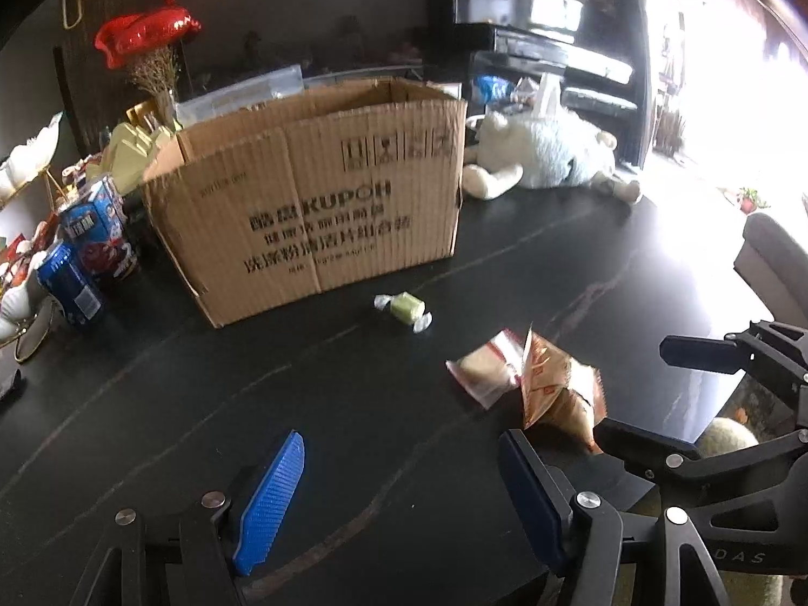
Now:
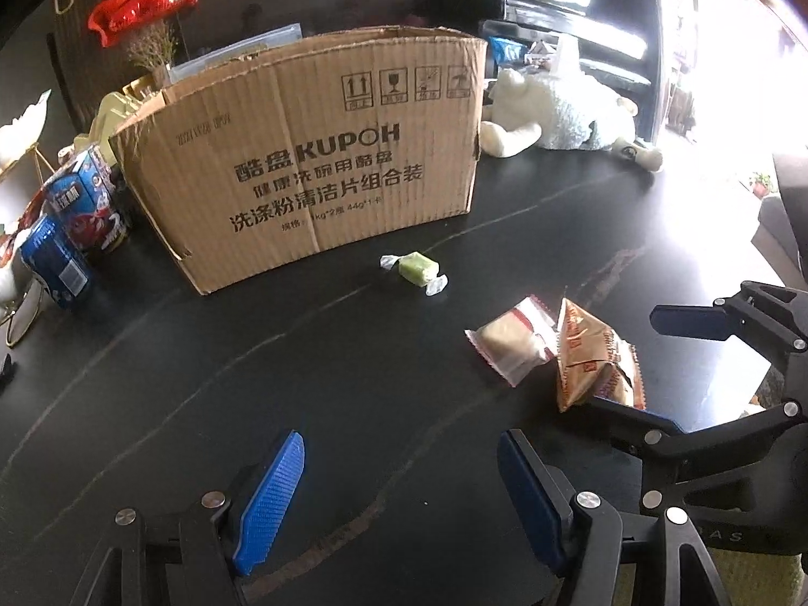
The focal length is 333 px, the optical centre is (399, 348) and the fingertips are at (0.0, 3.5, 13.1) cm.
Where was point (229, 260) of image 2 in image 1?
[242, 297]
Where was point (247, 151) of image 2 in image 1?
[259, 204]
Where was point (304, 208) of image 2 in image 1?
[308, 254]
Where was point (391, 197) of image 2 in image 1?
[383, 244]
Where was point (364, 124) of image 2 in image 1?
[360, 182]
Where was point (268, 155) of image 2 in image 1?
[278, 209]
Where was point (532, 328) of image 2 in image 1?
[504, 359]
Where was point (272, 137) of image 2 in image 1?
[281, 193]
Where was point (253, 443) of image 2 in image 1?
[259, 454]
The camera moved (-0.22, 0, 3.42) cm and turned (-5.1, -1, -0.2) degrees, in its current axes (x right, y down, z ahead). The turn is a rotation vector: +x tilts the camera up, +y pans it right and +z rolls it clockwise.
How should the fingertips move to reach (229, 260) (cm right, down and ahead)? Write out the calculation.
In image 1: (242, 297)
Lens distortion: too large to triangulate
Estimated depth ≈ 21.0 cm
Right of the camera ≈ -12.2 cm
Down from the camera ≈ -6.3 cm
From the fingertips = (right, down, depth) − fingertips = (-12.2, -6.3, 21.0) − (0.0, 3.5, 13.1) = (-12.2, -9.8, 7.9) cm
Would closing now pinch that exact spot? no
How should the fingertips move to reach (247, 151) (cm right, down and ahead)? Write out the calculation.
In image 1: (259, 204)
Lens distortion: too large to triangulate
Estimated depth ≈ 15.1 cm
Right of the camera ≈ -8.7 cm
Down from the camera ≈ -11.2 cm
From the fingertips = (right, down, depth) − fingertips = (-8.7, -11.2, 15.1) − (0.0, 3.5, 13.1) = (-8.7, -14.7, 2.0) cm
Would closing now pinch that exact spot? no
